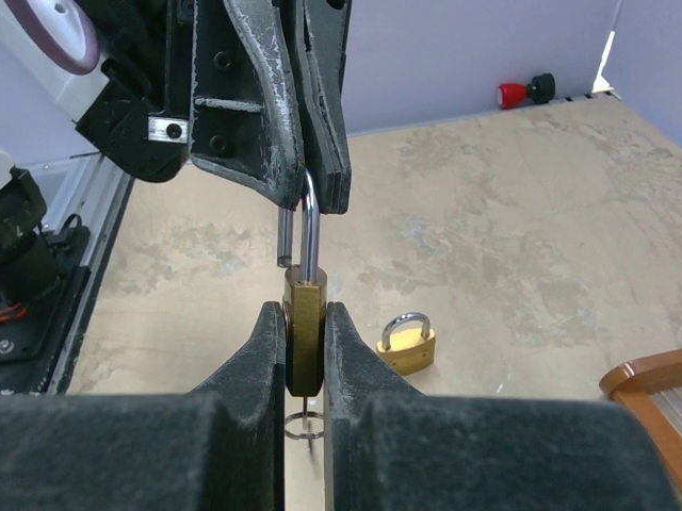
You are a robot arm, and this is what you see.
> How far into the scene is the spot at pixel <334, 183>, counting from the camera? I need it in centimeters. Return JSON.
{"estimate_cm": 12.1}
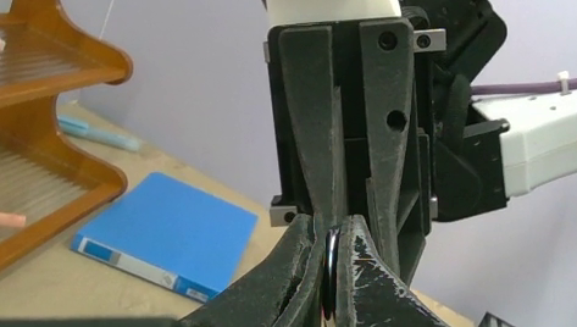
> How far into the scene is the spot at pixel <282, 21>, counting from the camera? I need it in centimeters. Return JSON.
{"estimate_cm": 21.7}
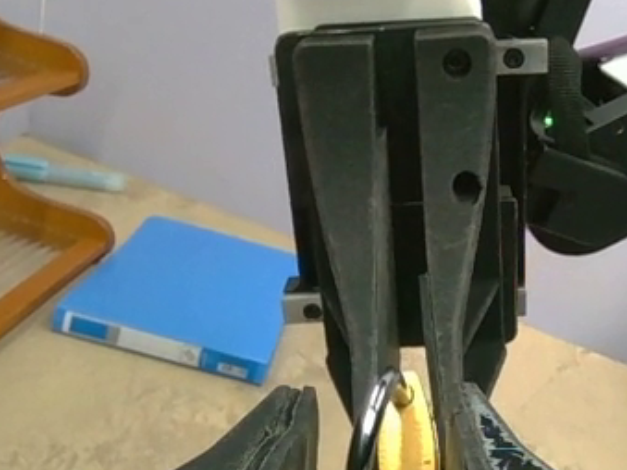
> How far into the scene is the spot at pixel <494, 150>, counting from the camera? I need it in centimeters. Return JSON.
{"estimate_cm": 21.9}
